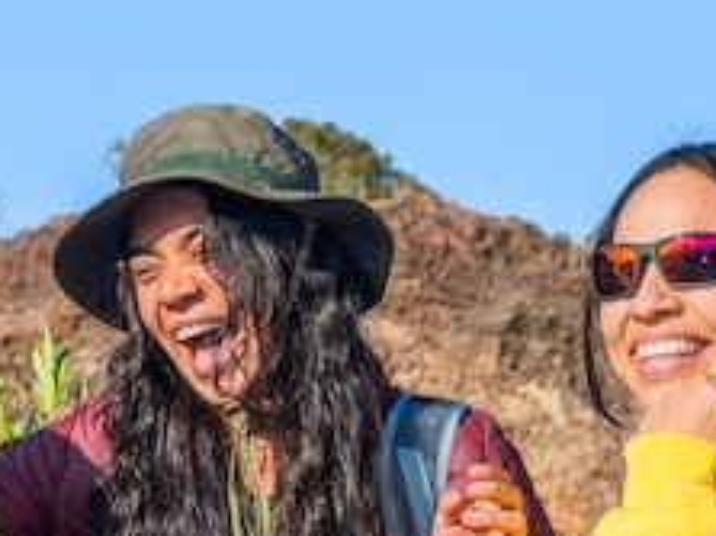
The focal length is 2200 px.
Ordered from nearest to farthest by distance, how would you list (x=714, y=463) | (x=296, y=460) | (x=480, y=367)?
(x=714, y=463), (x=296, y=460), (x=480, y=367)

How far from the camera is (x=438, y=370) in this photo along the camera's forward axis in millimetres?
10891

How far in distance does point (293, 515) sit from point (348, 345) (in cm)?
36

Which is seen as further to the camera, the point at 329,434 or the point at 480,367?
the point at 480,367

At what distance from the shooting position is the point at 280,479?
404cm

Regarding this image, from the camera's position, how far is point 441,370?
10877 millimetres

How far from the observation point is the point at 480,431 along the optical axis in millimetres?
4003

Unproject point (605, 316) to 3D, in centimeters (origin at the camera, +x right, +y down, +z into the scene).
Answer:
(37, 7, 330)

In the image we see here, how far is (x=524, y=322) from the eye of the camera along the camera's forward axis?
11.1m

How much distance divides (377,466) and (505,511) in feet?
1.41

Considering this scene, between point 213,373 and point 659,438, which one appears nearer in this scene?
point 659,438

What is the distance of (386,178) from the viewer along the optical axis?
63.6 ft

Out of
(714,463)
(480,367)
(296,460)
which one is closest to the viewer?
(714,463)

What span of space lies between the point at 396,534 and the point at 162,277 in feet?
2.27

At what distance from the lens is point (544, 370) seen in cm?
1086

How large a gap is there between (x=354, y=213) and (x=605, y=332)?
1.01m

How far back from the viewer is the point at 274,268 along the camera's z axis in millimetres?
4147

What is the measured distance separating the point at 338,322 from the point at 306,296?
90mm

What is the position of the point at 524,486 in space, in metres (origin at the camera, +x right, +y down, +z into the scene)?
(0.30, 0.39, 3.98)

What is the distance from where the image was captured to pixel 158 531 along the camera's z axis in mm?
3996

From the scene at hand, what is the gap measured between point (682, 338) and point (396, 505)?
2.80 feet

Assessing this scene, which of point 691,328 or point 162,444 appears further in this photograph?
point 162,444

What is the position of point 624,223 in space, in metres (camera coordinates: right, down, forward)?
(0.40, -0.07, 3.35)
